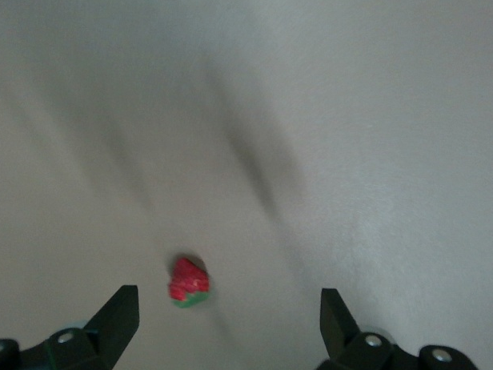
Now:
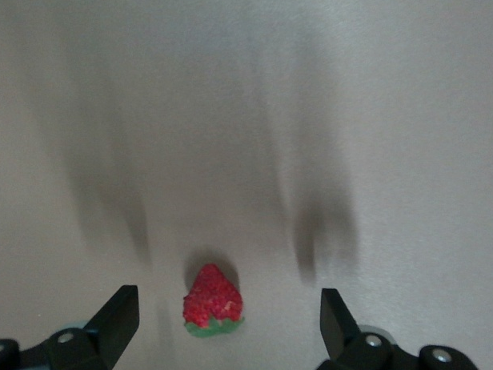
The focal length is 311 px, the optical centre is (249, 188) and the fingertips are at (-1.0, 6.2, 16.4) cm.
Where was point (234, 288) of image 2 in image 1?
[200, 269]
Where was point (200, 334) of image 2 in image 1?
[183, 304]
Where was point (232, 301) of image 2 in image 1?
[198, 278]
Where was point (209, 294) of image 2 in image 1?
[181, 278]
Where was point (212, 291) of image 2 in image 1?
[183, 276]
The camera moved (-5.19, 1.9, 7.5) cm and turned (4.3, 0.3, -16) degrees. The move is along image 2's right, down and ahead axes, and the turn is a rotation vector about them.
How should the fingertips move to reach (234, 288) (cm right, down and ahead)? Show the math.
In image 1: (200, 269)
Lens distortion: small
Corrected for the turn = (200, 269) rotated by (-4.3, -0.3, 16) degrees = (173, 277)
Shift in x = 173 − 234 = -61 px
Pixels from centre = 173 − 249 = -76 px
Depth = (focal length × move right − pixels from centre × move ahead) / shift = (311 × (-5.19) − (-76) × 7.5) / (-61) = (-1614.09 − (-570)) / (-61) = -1044.09 / (-61) = 17.1 cm
Right of the camera = (x − centre x) × depth / focal length = (234 − 249) × 17.1 / 311 = -0.8 cm
Down from the camera = (y − centre y) × depth / focal length = (288 − 188) × 17.1 / 311 = 5.5 cm
From the fingertips = (right, down, depth) − fingertips = (-0.8, 5.5, 17.1) − (-1.0, 6.2, 16.4) = (0.2, -0.7, 0.7) cm
Is that point where the fingertips would close? maybe
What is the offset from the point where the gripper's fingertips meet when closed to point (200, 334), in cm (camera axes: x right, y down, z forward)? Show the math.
In image 1: (183, 304)
Lens distortion: small
Corrected for the turn = (183, 304) rotated by (-4.3, -0.3, 16) degrees = (146, 307)
Shift in x = 146 − 200 = -54 px
Pixels from centre = 146 − 249 = -103 px
Depth = (focal length × move right − pixels from centre × move ahead) / shift = (311 × (-5.19) − (-103) × 7.5) / (-54) = (-1614.09 − (-772.5)) / (-54) = -841.59 / (-54) = 15.6 cm
Right of the camera = (x − centre x) × depth / focal length = (200 − 249) × 15.6 / 311 = -2.5 cm
Down from the camera = (y − centre y) × depth / focal length = (334 − 188) × 15.6 / 311 = 7.3 cm
From the fingertips = (right, down, depth) − fingertips = (-2.5, 7.3, 15.6) − (-1.0, 6.2, 16.4) = (-1.5, 1.1, -0.8) cm
Is that point where the fingertips would close? yes
